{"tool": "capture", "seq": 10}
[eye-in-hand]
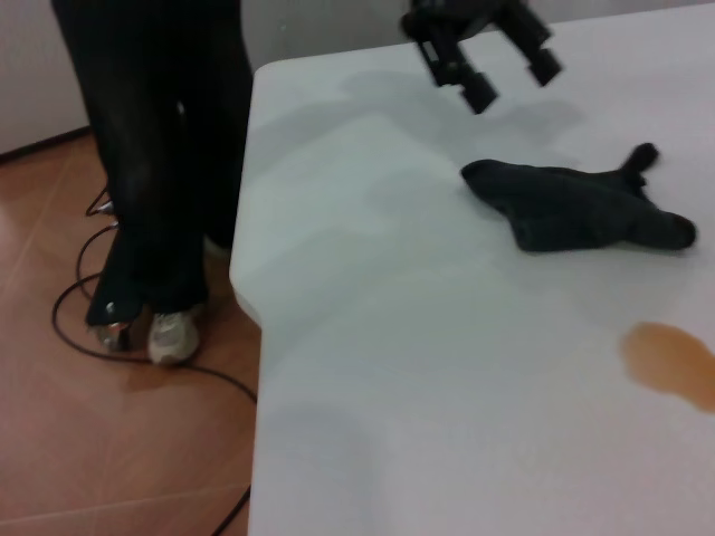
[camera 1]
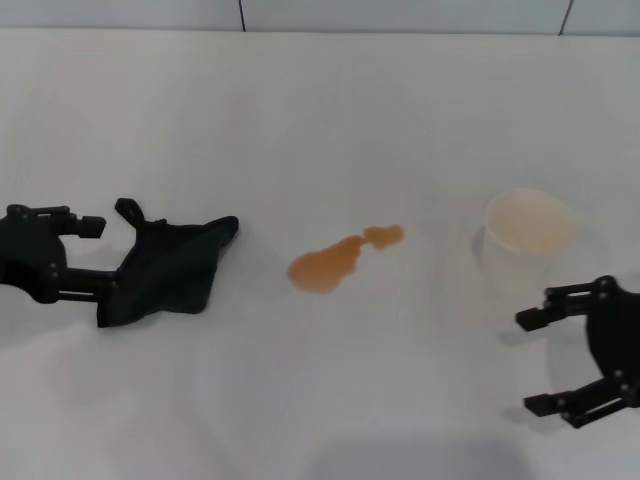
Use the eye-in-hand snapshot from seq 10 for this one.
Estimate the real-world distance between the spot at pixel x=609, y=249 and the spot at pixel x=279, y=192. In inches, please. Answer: 10 inches
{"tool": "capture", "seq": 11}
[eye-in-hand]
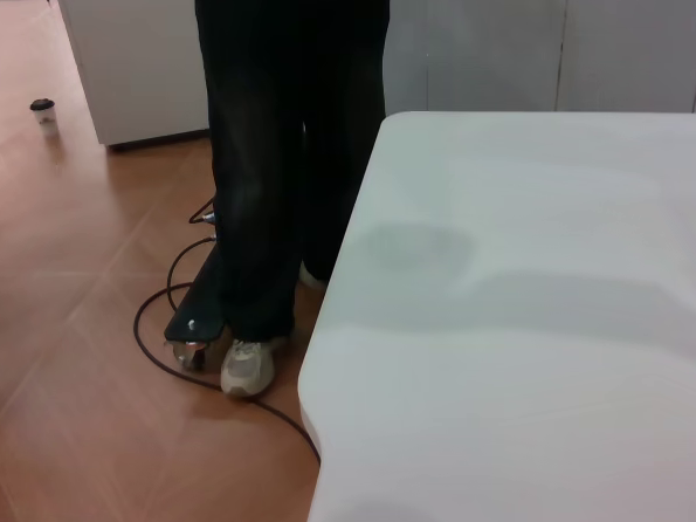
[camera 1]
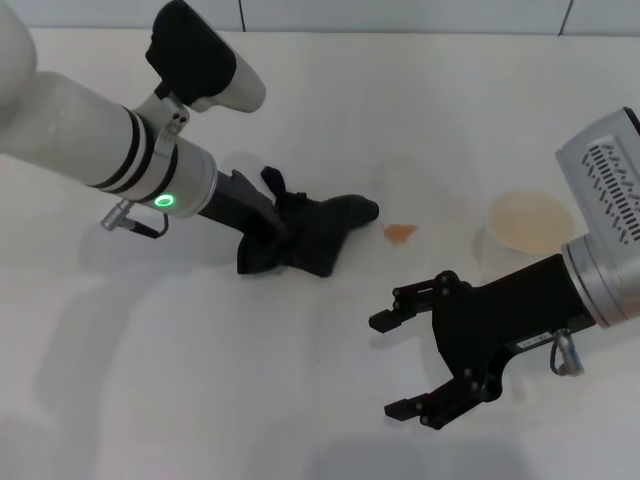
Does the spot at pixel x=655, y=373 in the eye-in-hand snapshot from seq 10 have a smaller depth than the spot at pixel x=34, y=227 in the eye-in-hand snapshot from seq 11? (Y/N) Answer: Y
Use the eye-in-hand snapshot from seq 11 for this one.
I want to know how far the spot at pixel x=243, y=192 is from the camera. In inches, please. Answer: 49 inches
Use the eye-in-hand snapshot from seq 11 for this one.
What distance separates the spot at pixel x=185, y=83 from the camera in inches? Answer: 85 inches
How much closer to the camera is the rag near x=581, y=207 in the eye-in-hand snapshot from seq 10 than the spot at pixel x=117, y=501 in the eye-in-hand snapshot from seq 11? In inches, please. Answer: 31 inches
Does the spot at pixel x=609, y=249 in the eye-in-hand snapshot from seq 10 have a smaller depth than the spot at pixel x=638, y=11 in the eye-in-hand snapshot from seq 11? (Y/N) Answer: Y
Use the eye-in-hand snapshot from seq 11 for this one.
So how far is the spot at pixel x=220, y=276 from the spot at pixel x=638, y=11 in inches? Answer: 45 inches
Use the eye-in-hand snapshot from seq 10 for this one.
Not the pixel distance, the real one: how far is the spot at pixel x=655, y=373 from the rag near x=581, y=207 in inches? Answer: 5 inches
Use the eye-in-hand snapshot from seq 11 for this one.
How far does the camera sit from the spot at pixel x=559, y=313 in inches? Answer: 17 inches
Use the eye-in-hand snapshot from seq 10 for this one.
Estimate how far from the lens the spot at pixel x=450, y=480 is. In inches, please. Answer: 13 inches
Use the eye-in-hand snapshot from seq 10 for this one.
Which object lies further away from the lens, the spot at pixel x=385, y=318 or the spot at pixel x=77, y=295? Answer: the spot at pixel x=77, y=295
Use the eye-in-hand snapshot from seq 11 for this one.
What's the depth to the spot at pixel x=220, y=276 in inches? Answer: 54 inches
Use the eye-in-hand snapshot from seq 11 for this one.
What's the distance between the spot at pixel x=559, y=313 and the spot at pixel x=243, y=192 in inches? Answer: 35 inches
